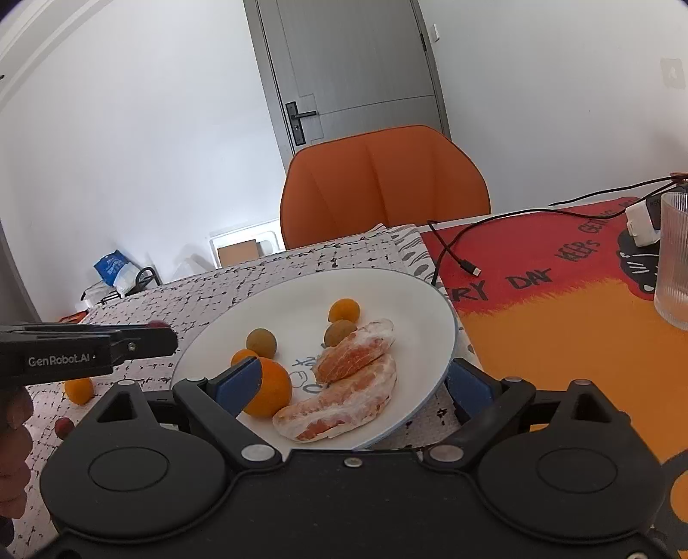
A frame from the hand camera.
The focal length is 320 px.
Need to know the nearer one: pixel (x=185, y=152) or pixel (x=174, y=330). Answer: pixel (x=174, y=330)
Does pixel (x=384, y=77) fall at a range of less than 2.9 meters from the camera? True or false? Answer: True.
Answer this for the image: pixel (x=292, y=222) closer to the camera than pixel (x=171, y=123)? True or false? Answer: True.
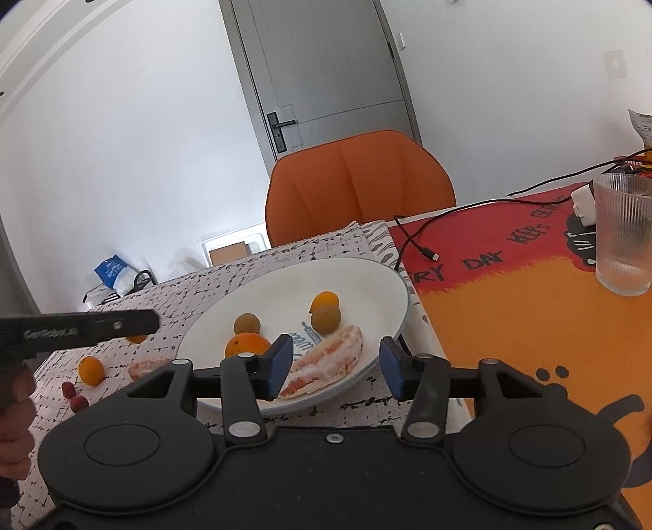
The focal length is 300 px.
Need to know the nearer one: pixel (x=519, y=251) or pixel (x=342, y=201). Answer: pixel (x=519, y=251)
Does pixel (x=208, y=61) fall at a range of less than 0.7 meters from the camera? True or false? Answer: False.
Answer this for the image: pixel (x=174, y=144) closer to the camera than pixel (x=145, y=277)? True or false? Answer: True.
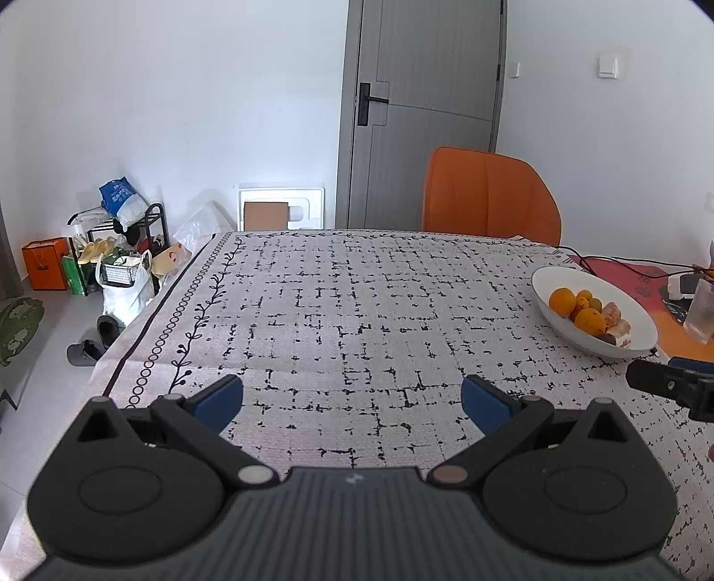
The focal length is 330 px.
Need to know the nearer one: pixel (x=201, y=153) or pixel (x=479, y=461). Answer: pixel (x=479, y=461)
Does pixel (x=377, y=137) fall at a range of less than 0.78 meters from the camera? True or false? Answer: False.
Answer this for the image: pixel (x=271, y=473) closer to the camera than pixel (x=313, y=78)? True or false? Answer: True.
